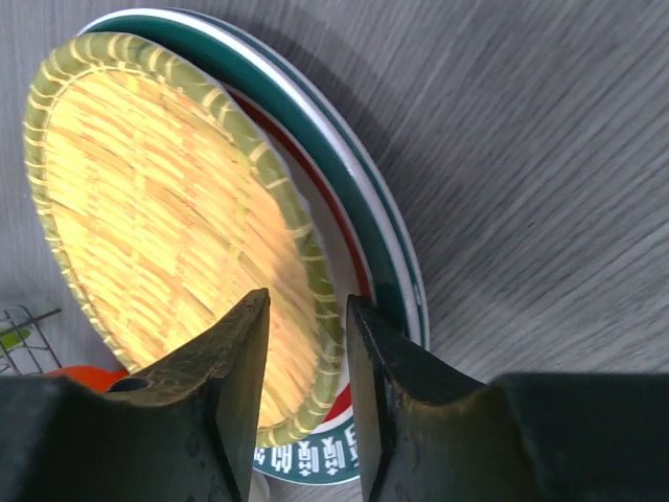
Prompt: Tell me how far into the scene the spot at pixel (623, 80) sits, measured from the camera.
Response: Somewhere near 0.103m.

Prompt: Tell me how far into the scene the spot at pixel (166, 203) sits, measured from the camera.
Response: Somewhere near 0.173m.

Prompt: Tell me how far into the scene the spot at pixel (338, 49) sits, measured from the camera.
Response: Somewhere near 0.138m.

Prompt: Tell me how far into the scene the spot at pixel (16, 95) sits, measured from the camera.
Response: Somewhere near 0.266m.

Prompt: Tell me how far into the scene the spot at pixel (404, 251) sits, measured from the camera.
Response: Somewhere near 0.121m.

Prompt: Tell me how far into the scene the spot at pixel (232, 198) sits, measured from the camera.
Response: Somewhere near 0.145m.

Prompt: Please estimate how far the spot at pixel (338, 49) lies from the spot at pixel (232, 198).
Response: It's about 0.056m.

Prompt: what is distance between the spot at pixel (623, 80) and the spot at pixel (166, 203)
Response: The distance is about 0.149m.

